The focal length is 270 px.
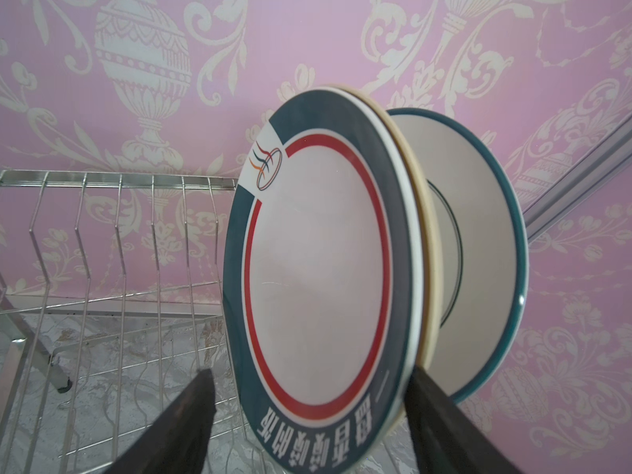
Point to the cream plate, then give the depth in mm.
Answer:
(426, 229), 89 mm

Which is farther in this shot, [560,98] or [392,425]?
[560,98]

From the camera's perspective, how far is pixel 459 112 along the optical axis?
1.091ft

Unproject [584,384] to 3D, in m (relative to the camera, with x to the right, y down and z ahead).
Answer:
(0.403, 0.208, 0.416)

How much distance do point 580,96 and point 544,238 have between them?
0.753 ft

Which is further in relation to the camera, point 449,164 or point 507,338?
point 449,164

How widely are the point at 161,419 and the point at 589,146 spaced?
1.895 ft

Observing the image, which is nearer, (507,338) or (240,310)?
(507,338)

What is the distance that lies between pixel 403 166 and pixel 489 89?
31.4 cm

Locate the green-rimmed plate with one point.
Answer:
(317, 266)

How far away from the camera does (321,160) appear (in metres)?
0.15

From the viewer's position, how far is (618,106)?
358 mm

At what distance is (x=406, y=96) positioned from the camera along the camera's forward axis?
0.31 metres

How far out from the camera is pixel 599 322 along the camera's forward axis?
0.41 m

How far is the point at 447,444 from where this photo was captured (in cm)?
6.4

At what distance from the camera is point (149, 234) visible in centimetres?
39.0

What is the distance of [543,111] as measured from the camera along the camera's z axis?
34.8 cm

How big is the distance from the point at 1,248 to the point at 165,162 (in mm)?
286

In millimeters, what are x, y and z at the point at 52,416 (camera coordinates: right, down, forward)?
(-351, 223, 348)
